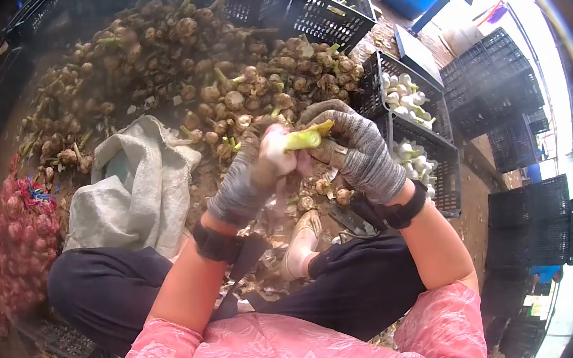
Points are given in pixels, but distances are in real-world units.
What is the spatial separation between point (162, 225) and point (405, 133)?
0.845 metres

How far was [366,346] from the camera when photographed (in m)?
0.198

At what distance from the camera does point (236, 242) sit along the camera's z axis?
256 mm

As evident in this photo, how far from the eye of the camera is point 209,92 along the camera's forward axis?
58.1cm

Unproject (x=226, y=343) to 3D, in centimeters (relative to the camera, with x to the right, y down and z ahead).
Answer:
(-7.8, 21.6, 21.2)

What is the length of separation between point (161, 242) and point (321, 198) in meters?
0.501

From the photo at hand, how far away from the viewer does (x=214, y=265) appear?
24.8 centimetres

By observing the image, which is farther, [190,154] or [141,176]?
[190,154]

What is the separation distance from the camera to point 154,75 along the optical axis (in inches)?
21.67

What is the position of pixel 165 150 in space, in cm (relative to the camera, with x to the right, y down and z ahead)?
(-36.0, -9.0, 56.7)

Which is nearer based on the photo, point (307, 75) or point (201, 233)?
point (201, 233)

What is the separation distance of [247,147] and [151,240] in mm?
389

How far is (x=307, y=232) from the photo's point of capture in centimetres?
60.2

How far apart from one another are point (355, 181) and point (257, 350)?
0.230 meters

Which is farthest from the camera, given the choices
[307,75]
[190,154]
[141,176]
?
[307,75]

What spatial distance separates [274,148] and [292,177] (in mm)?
46

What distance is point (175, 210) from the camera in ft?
1.564

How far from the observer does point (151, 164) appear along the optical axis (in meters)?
0.462

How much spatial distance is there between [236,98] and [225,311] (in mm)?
552

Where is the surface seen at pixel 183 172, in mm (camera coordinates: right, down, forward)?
(-268, -21, 512)

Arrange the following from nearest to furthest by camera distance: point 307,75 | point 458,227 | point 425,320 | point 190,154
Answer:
point 425,320 → point 190,154 → point 307,75 → point 458,227

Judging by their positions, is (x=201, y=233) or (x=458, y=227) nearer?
(x=201, y=233)

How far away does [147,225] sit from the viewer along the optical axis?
440 mm
